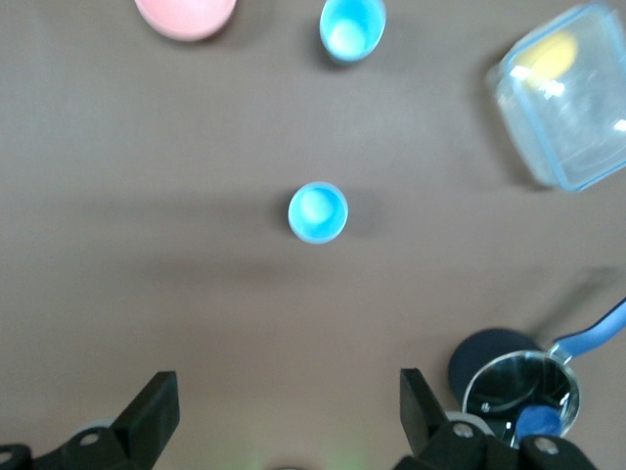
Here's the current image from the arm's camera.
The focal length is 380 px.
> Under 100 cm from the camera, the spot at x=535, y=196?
yep
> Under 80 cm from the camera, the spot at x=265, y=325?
yep
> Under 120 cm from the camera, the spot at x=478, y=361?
yep
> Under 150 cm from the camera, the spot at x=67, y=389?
yep
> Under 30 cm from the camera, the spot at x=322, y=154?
nope
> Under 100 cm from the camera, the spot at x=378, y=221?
yep
